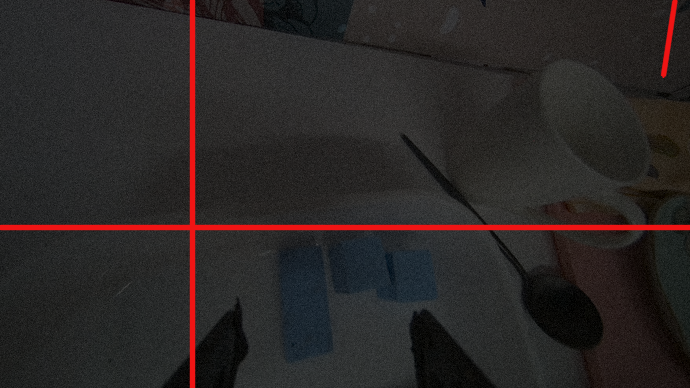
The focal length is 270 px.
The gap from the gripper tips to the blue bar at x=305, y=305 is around 7.6 cm.
